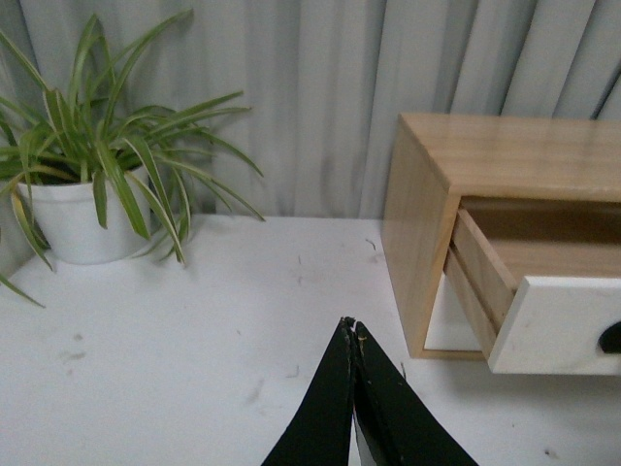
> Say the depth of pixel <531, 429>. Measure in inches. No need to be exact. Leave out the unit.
14
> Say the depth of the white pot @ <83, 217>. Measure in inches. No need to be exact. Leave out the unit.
20
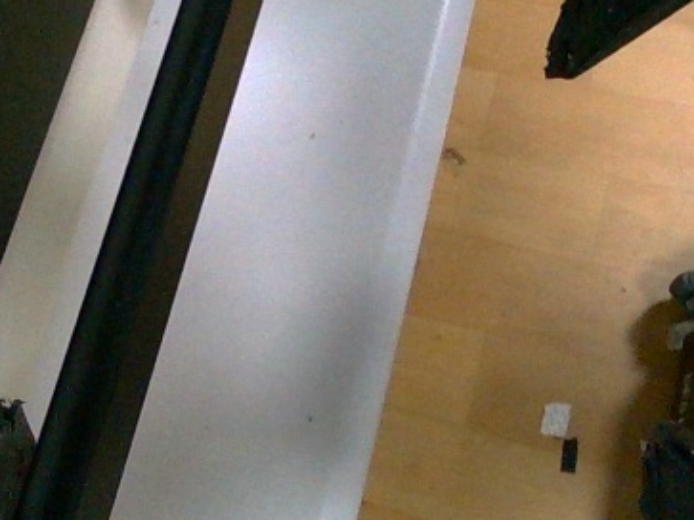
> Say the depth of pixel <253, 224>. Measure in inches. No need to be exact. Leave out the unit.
11
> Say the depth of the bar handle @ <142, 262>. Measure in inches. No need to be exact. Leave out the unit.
4
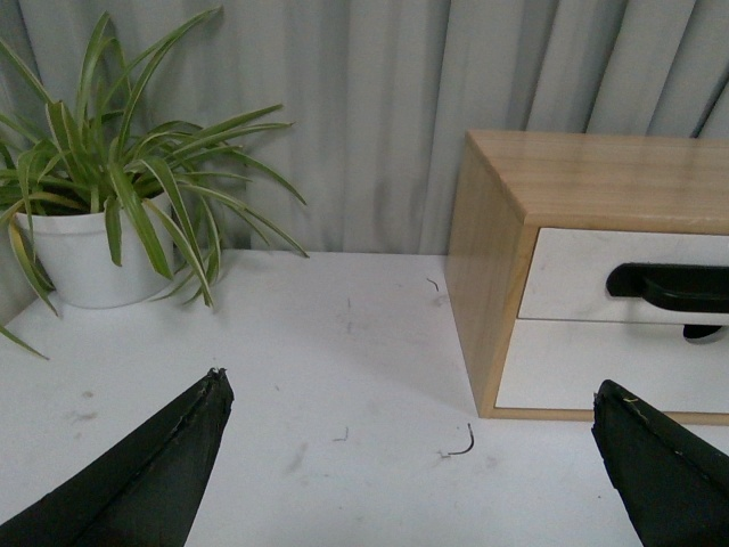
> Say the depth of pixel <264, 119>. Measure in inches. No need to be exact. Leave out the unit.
24
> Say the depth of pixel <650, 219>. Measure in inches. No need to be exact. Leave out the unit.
13
